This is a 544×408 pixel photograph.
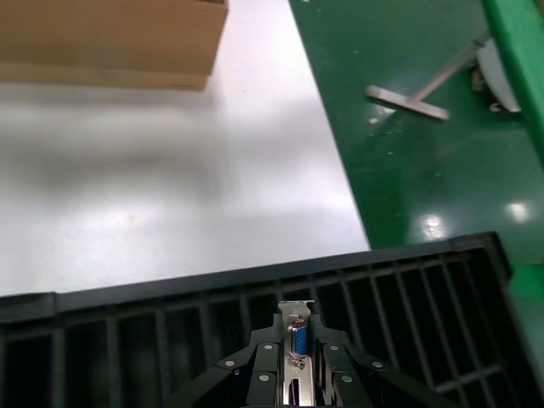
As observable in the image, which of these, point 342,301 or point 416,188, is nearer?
point 342,301

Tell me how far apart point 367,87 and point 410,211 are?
27.71 inches

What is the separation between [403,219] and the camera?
1.55 m

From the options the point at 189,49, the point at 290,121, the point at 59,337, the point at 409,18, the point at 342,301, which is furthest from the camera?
the point at 409,18

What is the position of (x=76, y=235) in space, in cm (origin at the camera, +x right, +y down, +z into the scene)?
(-24.6, 3.6, 41.1)

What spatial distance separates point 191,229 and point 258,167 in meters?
0.15

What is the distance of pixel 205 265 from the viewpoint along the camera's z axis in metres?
0.45

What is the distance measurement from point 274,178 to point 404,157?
1350 mm

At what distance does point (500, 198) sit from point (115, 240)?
2063mm

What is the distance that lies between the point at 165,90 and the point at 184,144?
0.322 ft

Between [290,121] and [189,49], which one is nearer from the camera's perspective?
[189,49]

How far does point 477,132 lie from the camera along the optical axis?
2002mm

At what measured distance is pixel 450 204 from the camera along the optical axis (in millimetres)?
1695

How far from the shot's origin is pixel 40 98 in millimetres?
452

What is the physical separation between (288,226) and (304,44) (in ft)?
5.01

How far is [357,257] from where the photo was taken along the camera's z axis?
376 millimetres

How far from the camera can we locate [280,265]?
0.33 meters

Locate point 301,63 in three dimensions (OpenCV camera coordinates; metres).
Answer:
(0.054, -0.280, 0.652)

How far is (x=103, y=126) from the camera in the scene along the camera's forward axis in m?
0.47

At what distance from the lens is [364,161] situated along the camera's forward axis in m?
1.59

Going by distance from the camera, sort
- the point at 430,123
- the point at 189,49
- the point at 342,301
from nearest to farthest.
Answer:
the point at 342,301
the point at 189,49
the point at 430,123

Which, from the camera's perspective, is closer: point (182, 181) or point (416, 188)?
point (182, 181)

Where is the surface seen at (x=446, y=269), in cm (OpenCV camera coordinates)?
(22.7, 8.4, 43.6)
